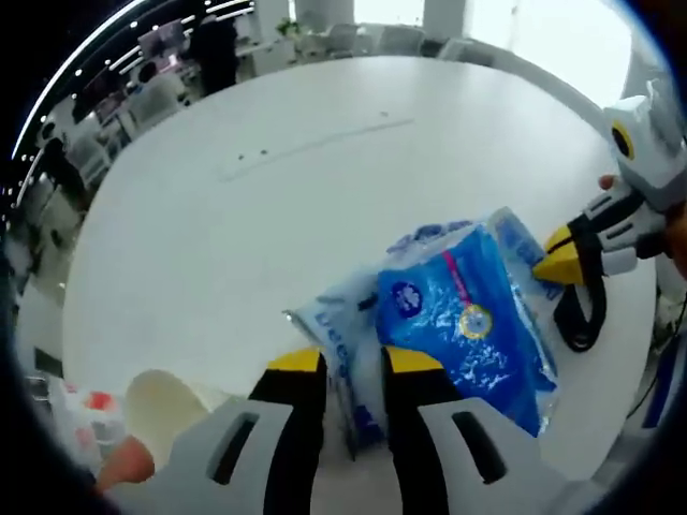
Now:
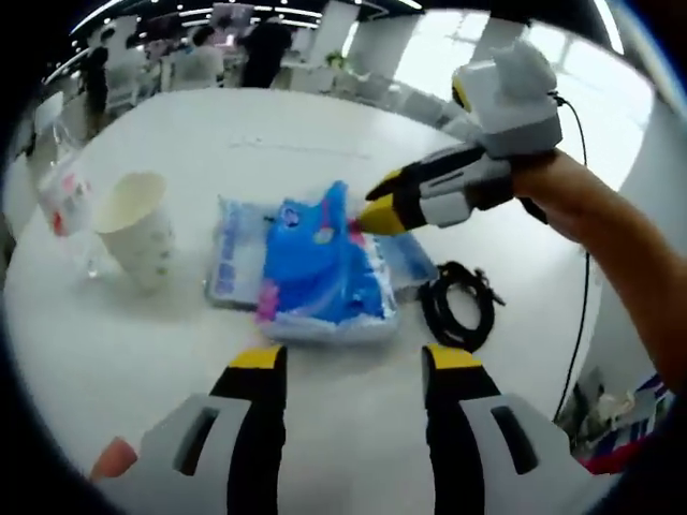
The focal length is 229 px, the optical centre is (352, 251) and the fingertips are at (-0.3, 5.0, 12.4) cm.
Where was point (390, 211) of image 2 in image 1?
[574, 264]
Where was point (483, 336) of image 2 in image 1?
[600, 325]
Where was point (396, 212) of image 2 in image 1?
[580, 265]
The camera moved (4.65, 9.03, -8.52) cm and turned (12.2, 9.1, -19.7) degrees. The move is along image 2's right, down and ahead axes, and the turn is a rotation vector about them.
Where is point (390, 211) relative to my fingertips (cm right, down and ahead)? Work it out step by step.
In image 1: (574, 264)
Lens distortion: too large to triangulate
Depth ≈ 17.1 cm
Right of the camera = (x - centre x) · depth / focal length = (390 - 352) · 17.1 / 229 = 2.8 cm
Down from the camera = (y - centre y) · depth / focal length = (211 - 251) · 17.1 / 229 = -3.0 cm
From the fingertips = (right, down, depth) - fingertips = (2.8, -3.0, 17.1) - (-0.3, 5.0, 12.4) = (3.1, -8.0, 4.7) cm
Is that point where the fingertips would close? no
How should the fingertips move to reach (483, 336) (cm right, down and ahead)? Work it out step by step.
In image 1: (600, 325)
Lens distortion: too large to triangulate
Depth ≈ 20.9 cm
Right of the camera ≈ 14.5 cm
Down from the camera ≈ 9.4 cm
From the fingertips = (right, down, depth) - fingertips = (14.5, 9.4, 20.9) - (-0.3, 5.0, 12.4) = (14.8, 4.4, 8.5) cm
Is that point where the fingertips would close? no
